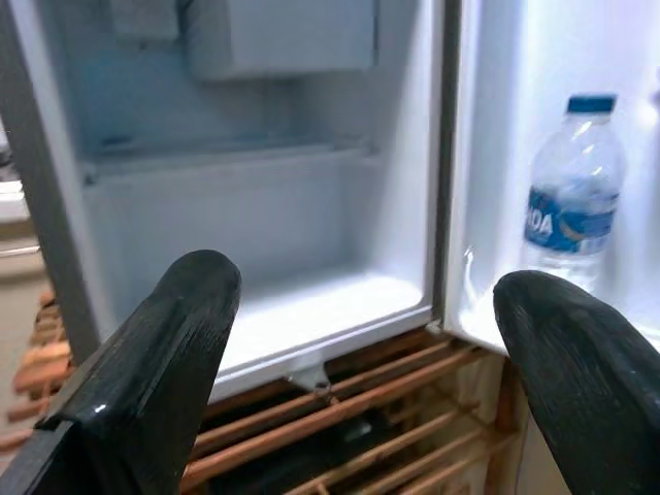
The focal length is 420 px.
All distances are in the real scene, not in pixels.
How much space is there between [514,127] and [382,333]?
274mm

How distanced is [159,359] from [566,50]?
1.334 ft

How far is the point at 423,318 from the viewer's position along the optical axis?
0.536 meters

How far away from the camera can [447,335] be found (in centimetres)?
53.3

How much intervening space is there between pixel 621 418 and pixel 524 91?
37.7cm

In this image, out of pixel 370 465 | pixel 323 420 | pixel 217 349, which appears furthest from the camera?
pixel 370 465

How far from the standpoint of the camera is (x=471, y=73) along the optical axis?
355 mm

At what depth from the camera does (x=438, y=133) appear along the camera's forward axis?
1.514 feet

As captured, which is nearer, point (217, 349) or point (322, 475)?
point (217, 349)

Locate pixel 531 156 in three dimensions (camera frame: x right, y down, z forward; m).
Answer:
(0.181, -0.085, 0.385)

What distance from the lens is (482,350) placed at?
20.81 inches

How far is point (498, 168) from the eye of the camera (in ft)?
1.314

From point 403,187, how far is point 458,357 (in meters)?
0.217

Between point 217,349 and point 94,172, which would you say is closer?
point 217,349

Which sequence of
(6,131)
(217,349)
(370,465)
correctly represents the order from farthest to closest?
1. (370,465)
2. (6,131)
3. (217,349)

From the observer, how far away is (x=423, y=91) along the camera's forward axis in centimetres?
46.0

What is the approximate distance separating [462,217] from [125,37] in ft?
1.579

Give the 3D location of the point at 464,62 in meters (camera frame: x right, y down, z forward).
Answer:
(0.109, -0.157, 0.353)

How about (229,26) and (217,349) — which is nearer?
(217,349)

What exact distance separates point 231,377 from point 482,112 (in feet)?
1.156

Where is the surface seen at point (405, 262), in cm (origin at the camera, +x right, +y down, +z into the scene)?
(9.3, 1.8, 55.2)

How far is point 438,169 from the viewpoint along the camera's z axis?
47.3cm

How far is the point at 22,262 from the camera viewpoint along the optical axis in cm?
65.7
